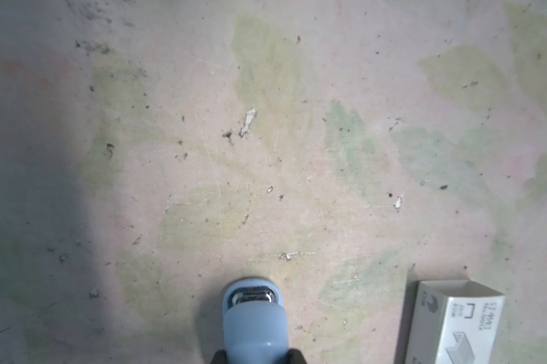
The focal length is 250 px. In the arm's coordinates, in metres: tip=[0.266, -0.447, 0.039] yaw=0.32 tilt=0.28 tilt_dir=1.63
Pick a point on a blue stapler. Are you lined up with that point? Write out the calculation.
Blue stapler: pixel (253, 321)
Going straight down, the gripper lands at: (253, 361)
Error right in the picture ≈ -0.001 m
Error up in the picture ≈ 0.017 m
Picture right, in the arm's axes = (cos(yaw), sin(yaw)) = (cos(0.32), sin(0.32)) = (0.949, 0.315)
Picture up, in the arm's axes = (-sin(yaw), cos(yaw)) = (-0.315, 0.949)
Move = error right × picture right + error up × picture up = -0.001 × (0.949, 0.315) + 0.017 × (-0.315, 0.949) = (-0.006, 0.016) m
Goal = tip + move = (0.266, -0.447) + (-0.006, 0.016) = (0.260, -0.431) m
Distance to move = √((-0.006)² + 0.016²) = 0.017 m
Lined up (within 0.02 m)? 0.017 < 0.02, so yes
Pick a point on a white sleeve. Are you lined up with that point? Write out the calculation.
White sleeve: pixel (454, 344)
Going straight down, the gripper lands at: (253, 361)
Error right in the picture ≈ 0.096 m
Error up in the picture ≈ -0.010 m (as if seen from straight overhead; perspective puts the point's pixel above the landing spot)
Picture right, in the arm's axes = (cos(yaw), sin(yaw)) = (cos(0.32), sin(0.32)) = (0.949, 0.315)
Picture up, in the arm's axes = (-sin(yaw), cos(yaw)) = (-0.315, 0.949)
Move = error right × picture right + error up × picture up = 0.096 × (0.949, 0.315) + (-0.010) × (-0.315, 0.949) = (0.094, 0.021) m
Goal = tip + move = (0.266, -0.447) + (0.094, 0.021) = (0.360, -0.426) m
Distance to move = √(0.094² + 0.021²) = 0.096 m
Lined up (within 0.02 m)? 0.096 ≥ 0.02, so no
